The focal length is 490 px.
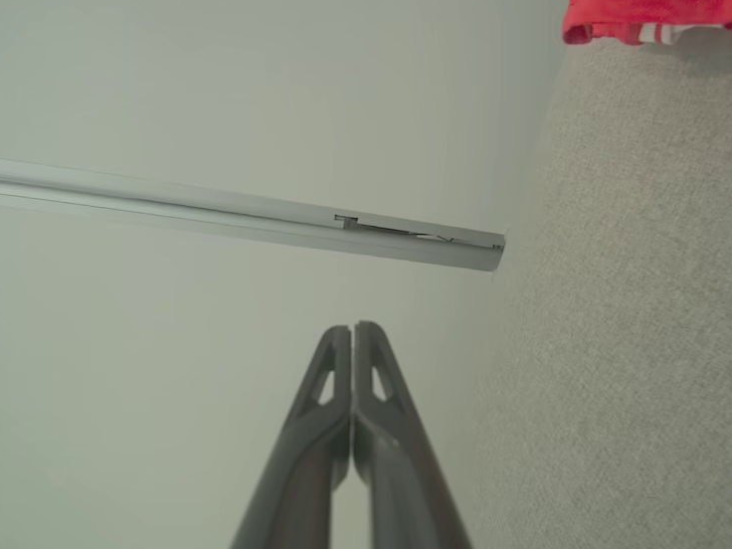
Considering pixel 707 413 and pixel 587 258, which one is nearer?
pixel 707 413

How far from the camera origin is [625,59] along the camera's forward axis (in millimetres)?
282

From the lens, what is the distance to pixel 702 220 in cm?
20.1

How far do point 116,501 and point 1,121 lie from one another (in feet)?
2.456

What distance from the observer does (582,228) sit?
296mm

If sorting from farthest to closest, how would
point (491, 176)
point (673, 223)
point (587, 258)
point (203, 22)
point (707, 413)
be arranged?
point (491, 176) → point (203, 22) → point (587, 258) → point (673, 223) → point (707, 413)

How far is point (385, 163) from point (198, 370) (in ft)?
1.578

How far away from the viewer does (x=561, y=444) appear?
272 mm

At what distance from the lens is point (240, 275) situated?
78.2cm

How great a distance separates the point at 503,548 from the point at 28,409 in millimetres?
901

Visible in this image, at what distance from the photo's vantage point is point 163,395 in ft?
2.837

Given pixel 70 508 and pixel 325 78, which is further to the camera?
pixel 70 508

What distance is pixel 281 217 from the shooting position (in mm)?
746

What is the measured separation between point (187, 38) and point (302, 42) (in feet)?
0.496

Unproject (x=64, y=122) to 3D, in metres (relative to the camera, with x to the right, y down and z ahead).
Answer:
(-0.427, -0.214, 0.672)

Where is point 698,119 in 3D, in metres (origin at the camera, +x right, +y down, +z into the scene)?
(0.141, -0.066, 0.215)

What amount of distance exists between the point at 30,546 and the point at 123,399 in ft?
1.610

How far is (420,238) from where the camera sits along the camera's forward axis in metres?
0.775

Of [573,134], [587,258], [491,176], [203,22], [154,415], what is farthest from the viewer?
[154,415]

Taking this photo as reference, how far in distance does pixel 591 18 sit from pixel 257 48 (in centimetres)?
55.4

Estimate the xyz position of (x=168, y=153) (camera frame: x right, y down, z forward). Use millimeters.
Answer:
(-287, -175, 698)

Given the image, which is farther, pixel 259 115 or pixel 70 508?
pixel 70 508

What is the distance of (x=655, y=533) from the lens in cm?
19.5
